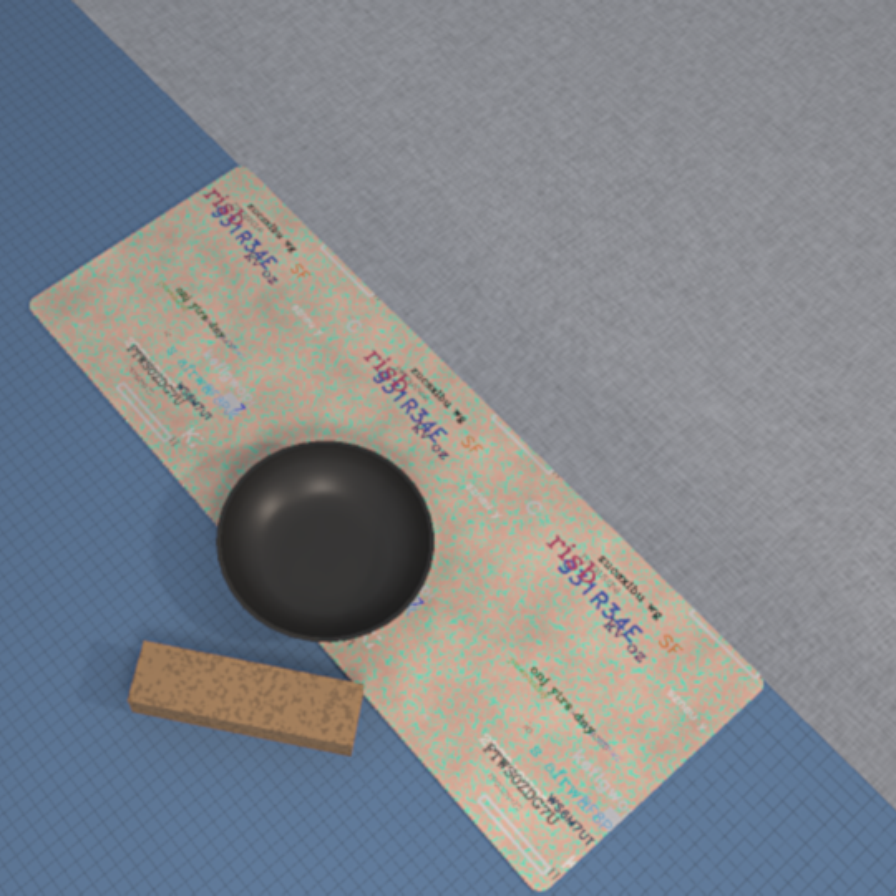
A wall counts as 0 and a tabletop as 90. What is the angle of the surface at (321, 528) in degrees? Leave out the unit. 90
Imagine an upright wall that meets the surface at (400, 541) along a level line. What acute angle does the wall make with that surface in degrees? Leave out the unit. 53
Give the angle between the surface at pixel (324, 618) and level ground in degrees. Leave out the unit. 32
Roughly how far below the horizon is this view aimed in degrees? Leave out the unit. 63
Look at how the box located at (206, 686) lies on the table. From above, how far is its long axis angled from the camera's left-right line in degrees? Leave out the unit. 9
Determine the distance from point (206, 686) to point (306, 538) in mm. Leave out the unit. 124
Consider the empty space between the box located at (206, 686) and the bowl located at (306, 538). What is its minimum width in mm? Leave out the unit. 19
